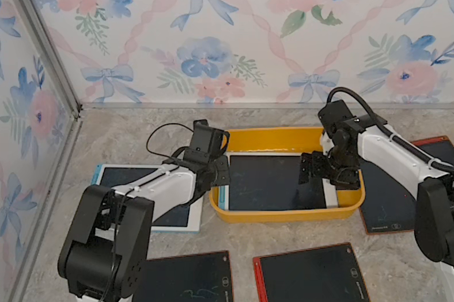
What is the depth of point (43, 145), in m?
1.12
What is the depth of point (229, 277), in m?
0.91
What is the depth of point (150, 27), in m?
1.07
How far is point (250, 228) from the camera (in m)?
0.99
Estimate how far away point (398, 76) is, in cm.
119.1
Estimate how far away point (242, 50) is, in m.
1.13
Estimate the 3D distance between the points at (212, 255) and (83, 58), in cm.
62.4
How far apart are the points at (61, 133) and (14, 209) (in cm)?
30.8
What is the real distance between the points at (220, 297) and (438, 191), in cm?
49.5
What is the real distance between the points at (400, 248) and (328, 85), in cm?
49.1
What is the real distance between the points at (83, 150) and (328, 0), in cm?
72.7
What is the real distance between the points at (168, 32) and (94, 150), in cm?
36.4
